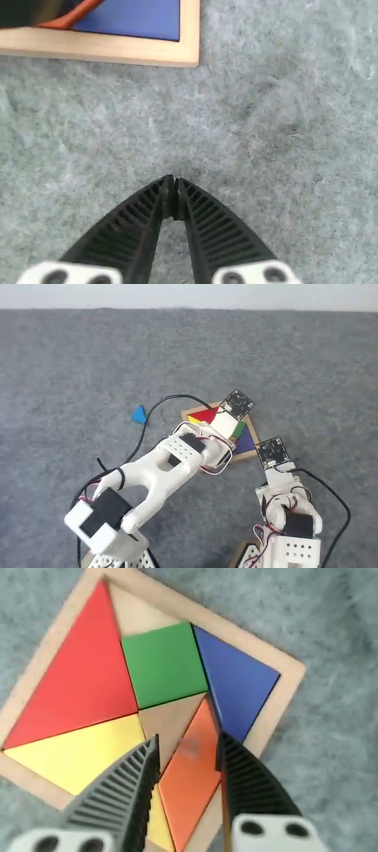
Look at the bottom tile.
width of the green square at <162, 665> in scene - 36 millimeters
